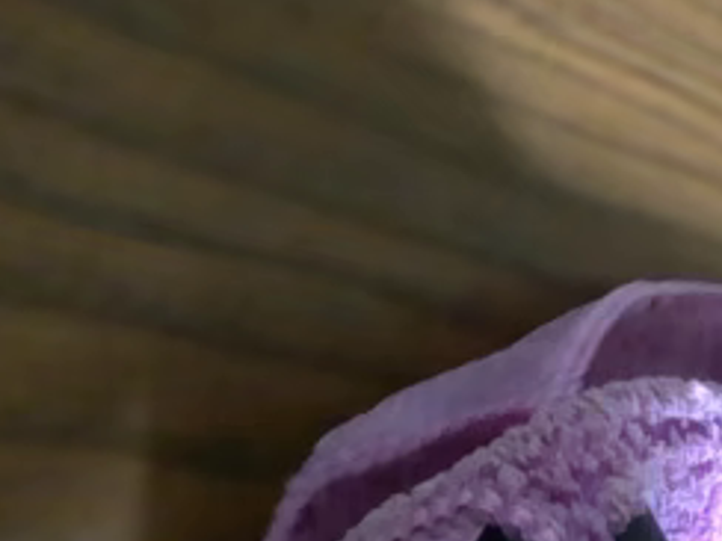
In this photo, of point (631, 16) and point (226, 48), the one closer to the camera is point (226, 48).
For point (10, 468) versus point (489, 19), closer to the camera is point (10, 468).
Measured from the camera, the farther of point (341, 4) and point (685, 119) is point (685, 119).
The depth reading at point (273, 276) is 5.2 inches.
